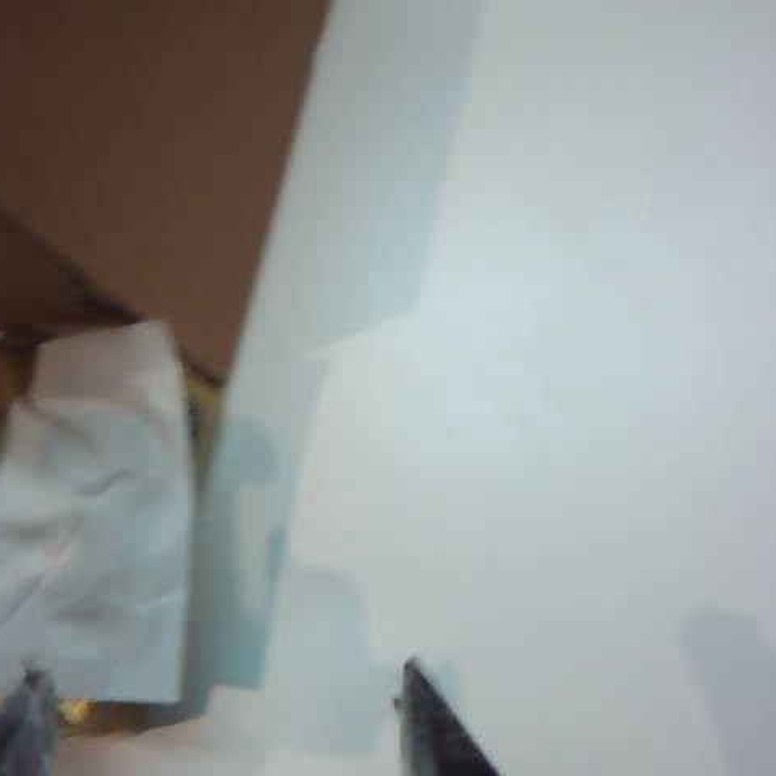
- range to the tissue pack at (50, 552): 25.9 centimetres
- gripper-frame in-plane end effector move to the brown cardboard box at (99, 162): Left: 5.8 centimetres, up: 2.1 centimetres
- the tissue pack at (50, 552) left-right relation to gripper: Left
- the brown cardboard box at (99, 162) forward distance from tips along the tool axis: 17.0 centimetres
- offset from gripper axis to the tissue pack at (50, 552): Left: 8.1 centimetres, down: 10.3 centimetres
